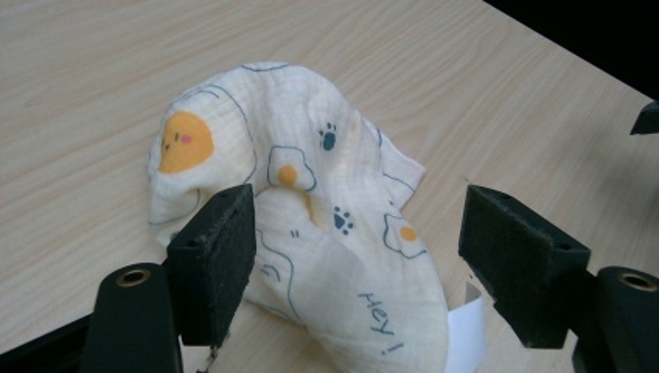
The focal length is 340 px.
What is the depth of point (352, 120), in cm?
19.9
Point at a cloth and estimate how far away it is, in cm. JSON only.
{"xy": [311, 210], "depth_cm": 15.6}
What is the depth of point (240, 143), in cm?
16.9
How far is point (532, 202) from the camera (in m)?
0.232
